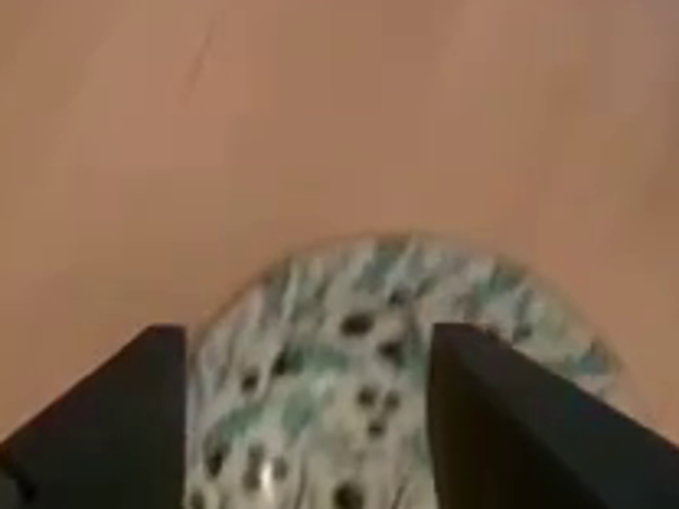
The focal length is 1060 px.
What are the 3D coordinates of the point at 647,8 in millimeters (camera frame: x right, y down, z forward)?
(101, -82, 364)

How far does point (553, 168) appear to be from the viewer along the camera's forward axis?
1.092ft

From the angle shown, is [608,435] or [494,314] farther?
[494,314]

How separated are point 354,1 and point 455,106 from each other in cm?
4.4

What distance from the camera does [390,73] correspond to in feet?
1.05

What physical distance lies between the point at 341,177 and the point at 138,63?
0.07 metres

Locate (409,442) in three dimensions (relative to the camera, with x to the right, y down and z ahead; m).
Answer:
(0.016, 0.045, 0.264)

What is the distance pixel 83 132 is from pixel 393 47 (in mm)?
100

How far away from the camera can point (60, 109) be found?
279mm

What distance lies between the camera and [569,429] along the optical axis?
0.08 metres

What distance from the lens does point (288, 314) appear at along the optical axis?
0.24 metres

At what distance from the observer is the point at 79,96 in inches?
11.10

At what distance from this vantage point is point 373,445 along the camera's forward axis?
0.26 meters

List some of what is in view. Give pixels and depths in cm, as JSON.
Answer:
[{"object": "bowl", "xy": [354, 474], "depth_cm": 25.7}]

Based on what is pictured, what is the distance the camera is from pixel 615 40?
35.5cm

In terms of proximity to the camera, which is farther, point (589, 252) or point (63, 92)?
point (589, 252)

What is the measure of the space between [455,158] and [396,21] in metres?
0.05

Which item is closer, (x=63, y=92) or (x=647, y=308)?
(x=63, y=92)
